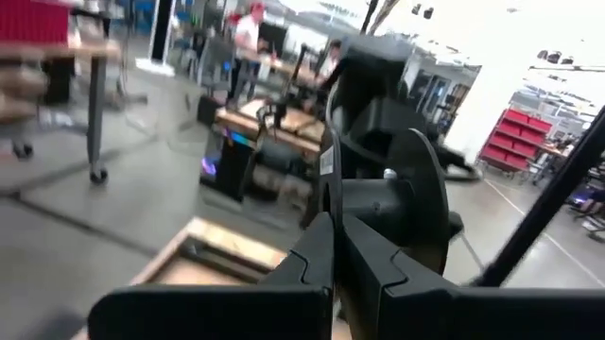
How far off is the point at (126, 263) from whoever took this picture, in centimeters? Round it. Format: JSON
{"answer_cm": 171}
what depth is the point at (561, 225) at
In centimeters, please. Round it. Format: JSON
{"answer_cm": 527}
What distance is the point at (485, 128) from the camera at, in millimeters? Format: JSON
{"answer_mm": 5039}
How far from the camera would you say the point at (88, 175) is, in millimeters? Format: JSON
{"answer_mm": 2325}
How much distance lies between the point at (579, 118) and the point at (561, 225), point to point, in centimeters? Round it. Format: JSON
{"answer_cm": 186}
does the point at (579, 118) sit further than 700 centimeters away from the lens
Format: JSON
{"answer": false}
